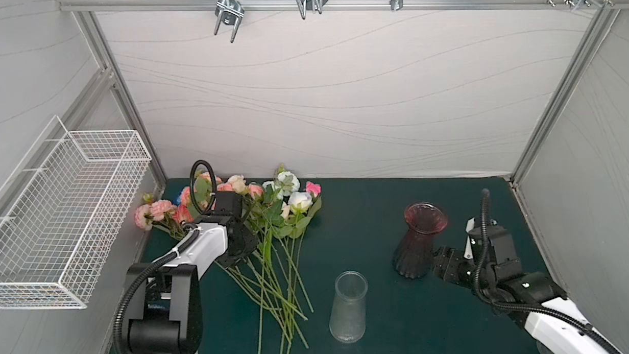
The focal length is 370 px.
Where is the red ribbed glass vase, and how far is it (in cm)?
(414, 262), 95.0 cm
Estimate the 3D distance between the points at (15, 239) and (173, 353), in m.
0.380
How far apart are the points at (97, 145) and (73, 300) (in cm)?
36.9
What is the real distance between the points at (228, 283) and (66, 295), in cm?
45.6
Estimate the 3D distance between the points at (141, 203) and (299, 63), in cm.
63.2
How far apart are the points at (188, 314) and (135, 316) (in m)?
0.072
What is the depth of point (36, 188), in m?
0.688
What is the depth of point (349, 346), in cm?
89.1
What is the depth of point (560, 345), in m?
0.509
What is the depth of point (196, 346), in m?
0.537
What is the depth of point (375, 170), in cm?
125.3
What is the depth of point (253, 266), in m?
0.976
